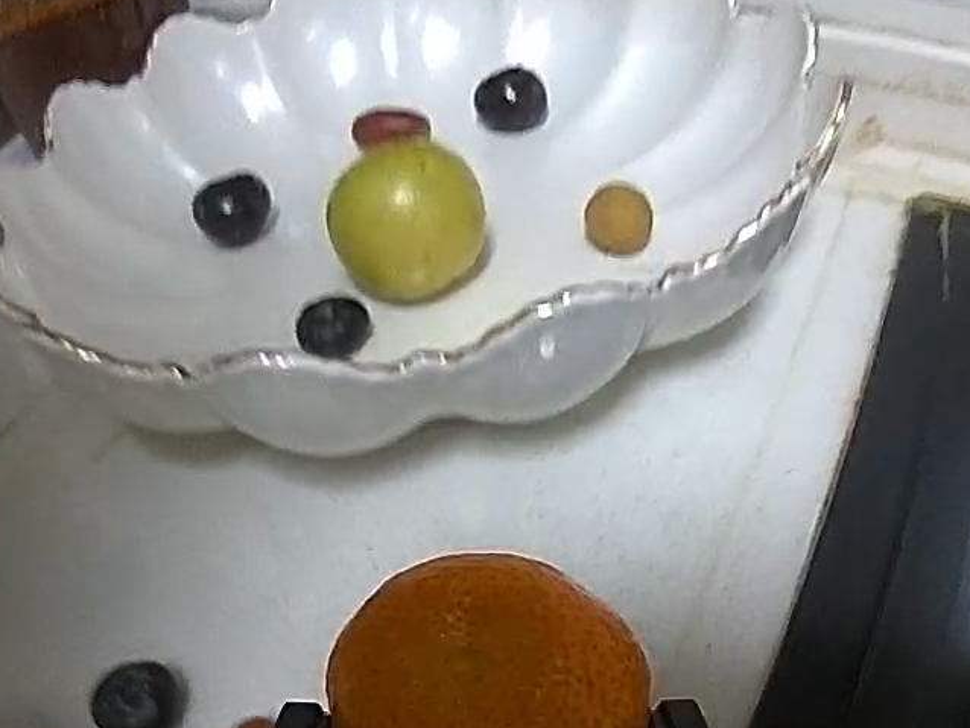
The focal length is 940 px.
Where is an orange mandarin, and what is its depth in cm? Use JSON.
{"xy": [485, 713], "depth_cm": 10.8}
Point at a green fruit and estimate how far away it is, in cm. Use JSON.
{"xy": [405, 225], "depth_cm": 26.5}
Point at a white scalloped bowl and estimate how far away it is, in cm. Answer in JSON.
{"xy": [581, 353], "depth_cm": 20.3}
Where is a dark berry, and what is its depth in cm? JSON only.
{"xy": [139, 698], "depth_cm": 20.2}
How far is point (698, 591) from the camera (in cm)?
21.7
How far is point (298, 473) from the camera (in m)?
0.262
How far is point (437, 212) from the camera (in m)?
0.265
